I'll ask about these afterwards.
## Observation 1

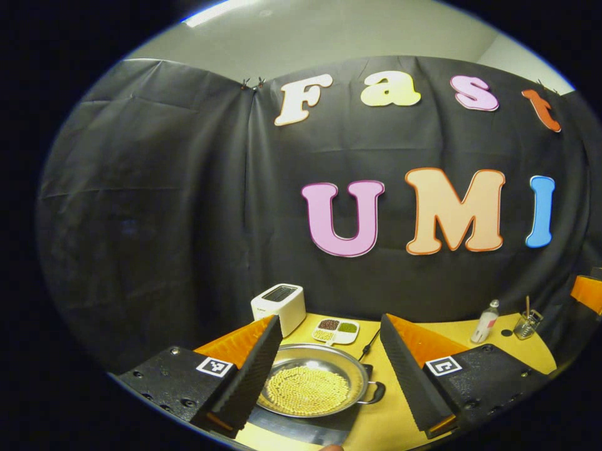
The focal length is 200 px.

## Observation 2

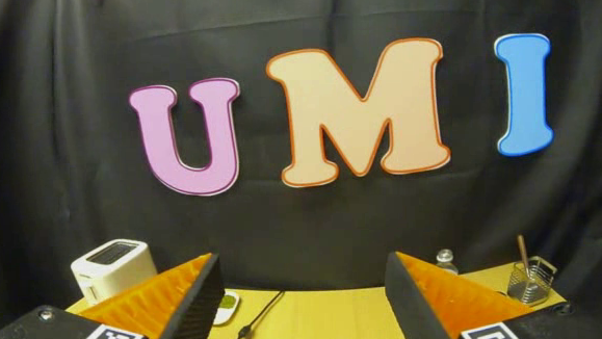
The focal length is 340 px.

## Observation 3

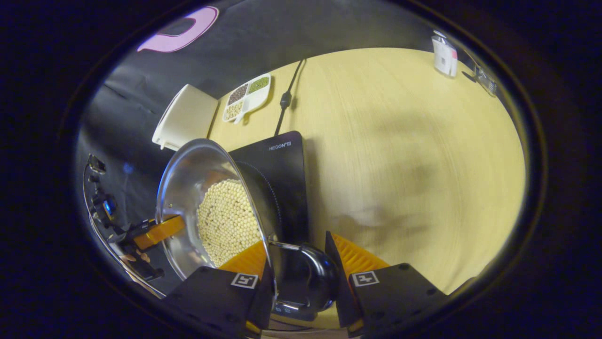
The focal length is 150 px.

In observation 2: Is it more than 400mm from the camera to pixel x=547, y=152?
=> Yes.
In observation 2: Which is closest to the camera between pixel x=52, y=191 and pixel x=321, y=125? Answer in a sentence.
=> The closer one is pixel x=321, y=125.
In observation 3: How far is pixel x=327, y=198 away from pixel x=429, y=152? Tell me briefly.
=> Just about 177mm.
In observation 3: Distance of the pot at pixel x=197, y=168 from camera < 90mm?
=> No.
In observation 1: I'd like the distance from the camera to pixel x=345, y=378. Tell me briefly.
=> Somewhere near 327mm.
